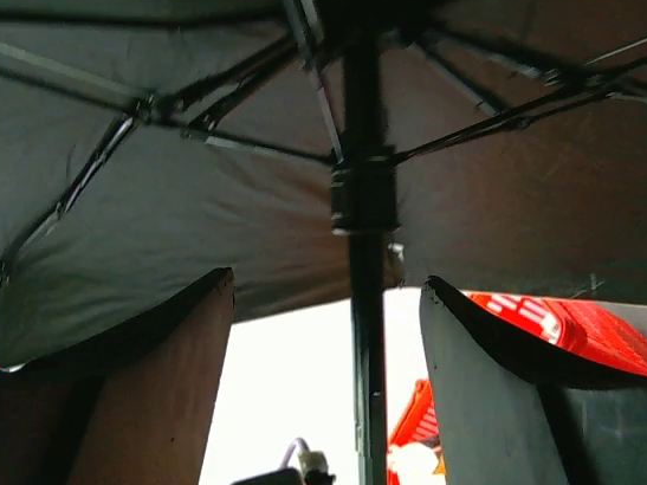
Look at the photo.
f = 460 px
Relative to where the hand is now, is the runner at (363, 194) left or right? right
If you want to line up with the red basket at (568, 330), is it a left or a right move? right
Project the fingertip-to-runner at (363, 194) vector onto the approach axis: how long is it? 32 mm
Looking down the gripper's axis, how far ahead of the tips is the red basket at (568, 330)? 135 mm
